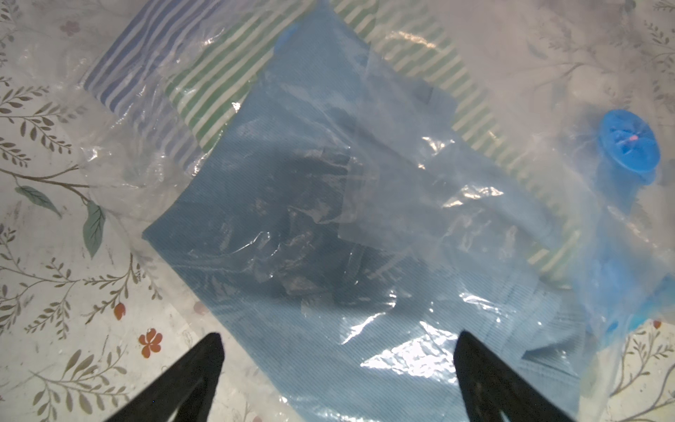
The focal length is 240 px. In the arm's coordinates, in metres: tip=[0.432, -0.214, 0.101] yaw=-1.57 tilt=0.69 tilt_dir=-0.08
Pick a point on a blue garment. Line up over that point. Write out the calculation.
Blue garment: at (258, 199)
Spot straight below the gripper: (329, 309)
Offset right in the picture ≈ -0.057 m
Offset up in the picture ≈ 0.077 m
Picture right, in the arm's axes = (cos(yaw), sin(yaw)) = (cos(-1.57), sin(-1.57)) = (0.001, -1.000)
Picture up, in the arm's axes = (-sin(yaw), cos(yaw)) = (1.000, 0.001)
Move = offset right · picture right + offset up · picture up = -0.057 · (0.001, -1.000) + 0.077 · (1.000, 0.001) = (0.077, 0.057) m
Goal = tip + move = (0.432, -0.214) + (0.077, 0.057) = (0.509, -0.157) m
Length of the move = √(0.077² + 0.057²) = 0.096 m
Lined up before the move (within 0.02 m)? 0.096 ≥ 0.02, so no
